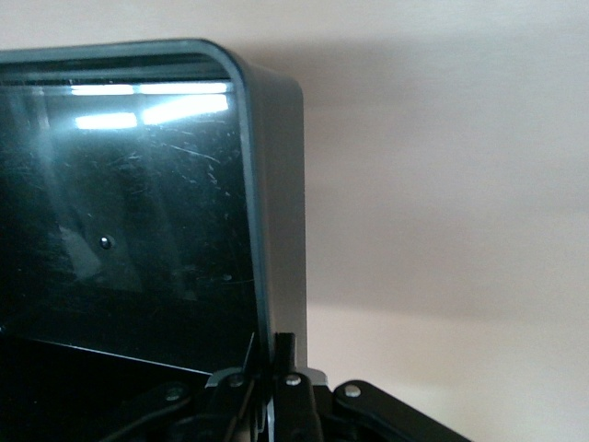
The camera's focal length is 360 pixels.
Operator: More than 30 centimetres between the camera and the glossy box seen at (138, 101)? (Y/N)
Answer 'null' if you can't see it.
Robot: N.
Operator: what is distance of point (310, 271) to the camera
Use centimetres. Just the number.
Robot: 37.1
